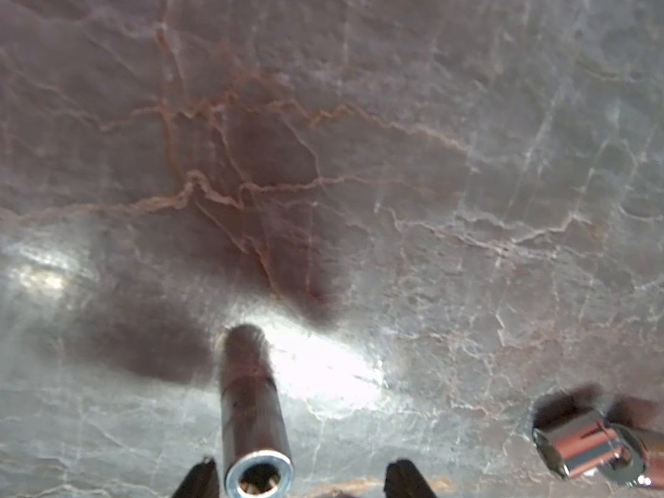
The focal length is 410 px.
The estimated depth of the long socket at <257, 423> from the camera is 4 in.
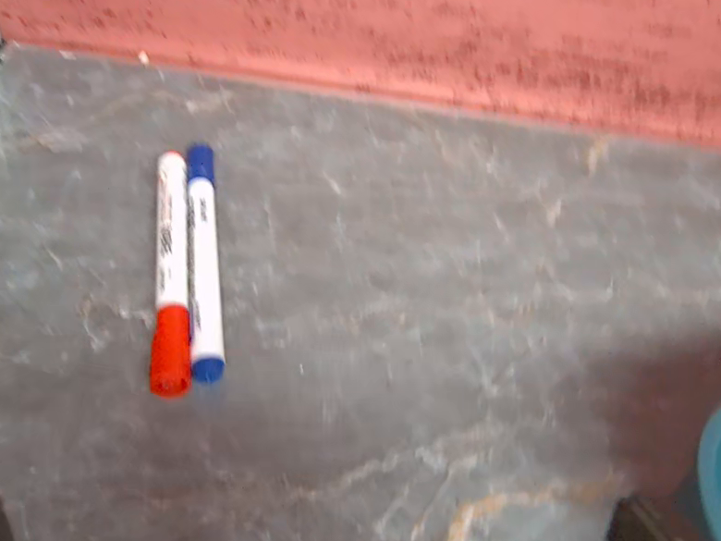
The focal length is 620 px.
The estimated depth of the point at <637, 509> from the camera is 4 in.
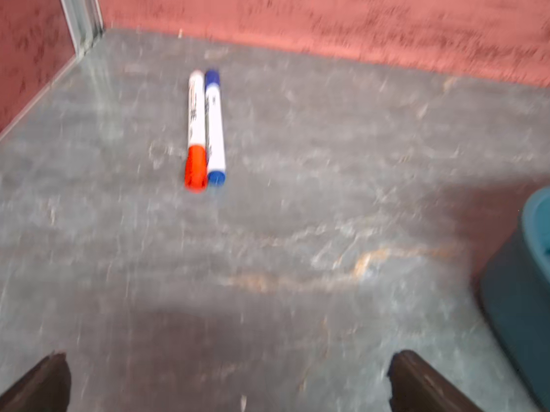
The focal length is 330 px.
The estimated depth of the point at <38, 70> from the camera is 14 in.
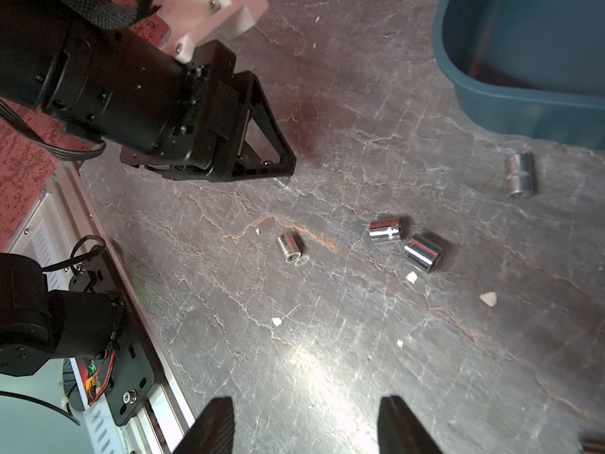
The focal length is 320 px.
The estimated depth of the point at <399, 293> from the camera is 9 in.
